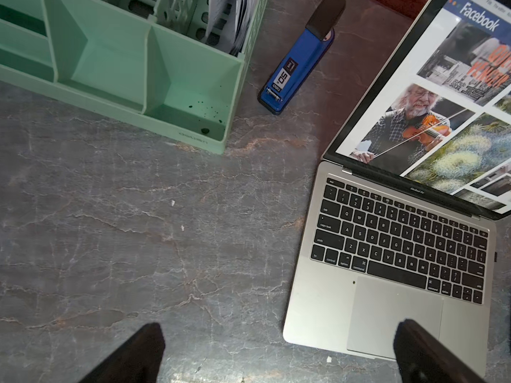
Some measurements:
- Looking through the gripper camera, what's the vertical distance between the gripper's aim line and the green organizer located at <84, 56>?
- up 9.5 cm
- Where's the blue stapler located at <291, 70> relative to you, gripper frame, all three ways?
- right 1.5 cm / up 8.2 cm / forward 25.9 cm
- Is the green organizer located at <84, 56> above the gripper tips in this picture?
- yes
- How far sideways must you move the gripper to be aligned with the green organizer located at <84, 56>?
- left 20.0 cm
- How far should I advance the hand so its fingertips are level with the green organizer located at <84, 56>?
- 22.3 cm
